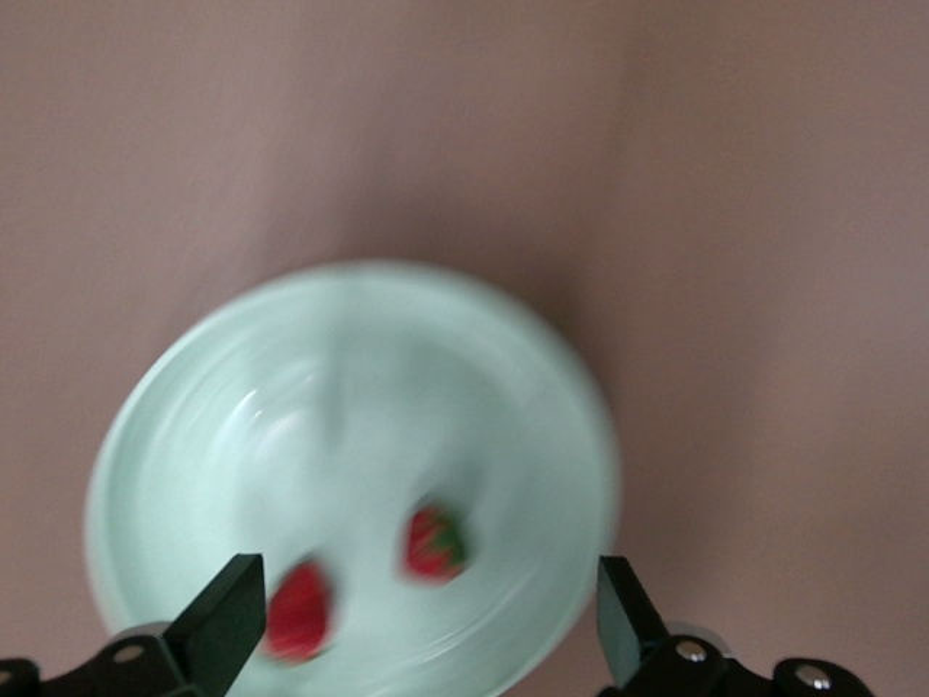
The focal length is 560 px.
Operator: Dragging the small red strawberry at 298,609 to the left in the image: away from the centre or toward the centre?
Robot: Away from the centre.
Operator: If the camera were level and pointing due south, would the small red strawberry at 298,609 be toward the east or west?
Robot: East.
